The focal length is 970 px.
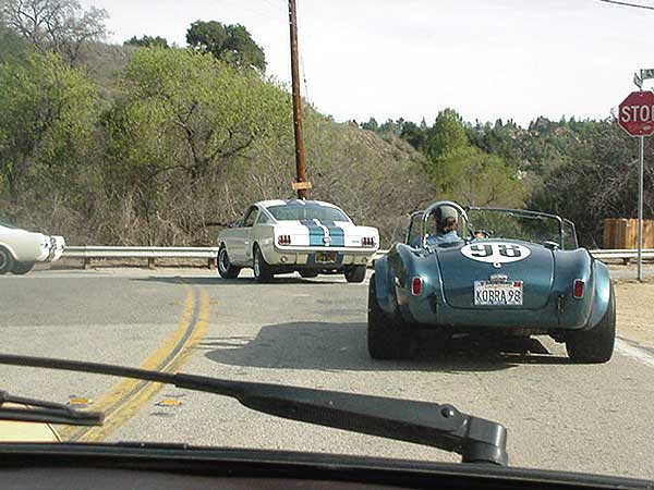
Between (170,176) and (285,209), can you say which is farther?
(170,176)

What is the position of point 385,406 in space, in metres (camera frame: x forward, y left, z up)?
(2.59, -0.15, -0.43)

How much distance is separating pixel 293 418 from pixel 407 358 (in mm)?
5827

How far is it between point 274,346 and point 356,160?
34221mm

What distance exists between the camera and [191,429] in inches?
229

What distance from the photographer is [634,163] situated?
117ft

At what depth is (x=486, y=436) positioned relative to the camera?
95.3 inches

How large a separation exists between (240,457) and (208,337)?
775 centimetres

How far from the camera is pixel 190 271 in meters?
24.1

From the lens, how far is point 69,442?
108 inches

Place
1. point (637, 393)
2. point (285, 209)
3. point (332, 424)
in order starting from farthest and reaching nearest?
1. point (285, 209)
2. point (637, 393)
3. point (332, 424)

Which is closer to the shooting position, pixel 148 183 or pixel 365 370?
pixel 365 370

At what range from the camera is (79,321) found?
11.3 m

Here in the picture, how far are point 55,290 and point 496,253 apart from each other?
30.8 feet

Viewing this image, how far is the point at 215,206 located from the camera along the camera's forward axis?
3766cm

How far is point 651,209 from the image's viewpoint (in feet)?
113

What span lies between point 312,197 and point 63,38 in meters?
13.2

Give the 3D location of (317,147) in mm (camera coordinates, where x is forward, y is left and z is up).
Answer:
(41844, 398, 4190)

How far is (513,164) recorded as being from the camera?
70875 millimetres

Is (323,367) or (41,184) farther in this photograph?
(41,184)

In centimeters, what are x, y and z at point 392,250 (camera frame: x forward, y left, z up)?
(854, -58, -5)

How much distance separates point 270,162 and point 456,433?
35.6 meters

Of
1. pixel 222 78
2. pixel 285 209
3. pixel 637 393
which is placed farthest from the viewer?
pixel 222 78
